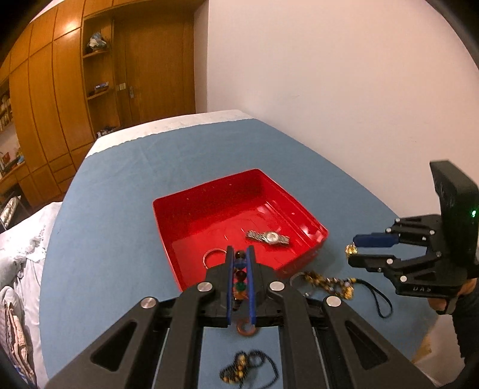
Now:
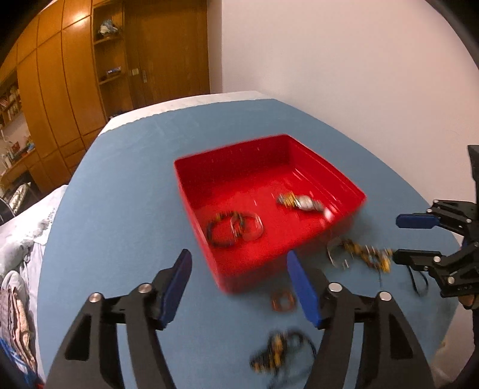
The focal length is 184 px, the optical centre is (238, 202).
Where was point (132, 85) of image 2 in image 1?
[119, 101]
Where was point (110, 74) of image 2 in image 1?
[98, 89]
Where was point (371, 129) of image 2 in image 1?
[348, 150]
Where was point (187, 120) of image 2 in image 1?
[168, 147]
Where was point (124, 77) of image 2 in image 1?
[111, 92]
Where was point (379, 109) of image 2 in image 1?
[356, 131]
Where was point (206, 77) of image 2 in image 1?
[191, 95]
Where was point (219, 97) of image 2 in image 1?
[201, 119]
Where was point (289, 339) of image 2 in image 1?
[251, 357]
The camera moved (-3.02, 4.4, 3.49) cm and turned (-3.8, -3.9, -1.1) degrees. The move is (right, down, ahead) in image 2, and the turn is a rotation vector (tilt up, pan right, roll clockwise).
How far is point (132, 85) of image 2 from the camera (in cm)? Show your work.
In image 1: (119, 101)
Lens distortion: too large to triangulate
Depth by eye ≈ 167.7 cm
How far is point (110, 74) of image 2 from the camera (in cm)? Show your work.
In image 1: (98, 89)
Lens distortion: too large to triangulate
Depth by eye ≈ 118.8 cm
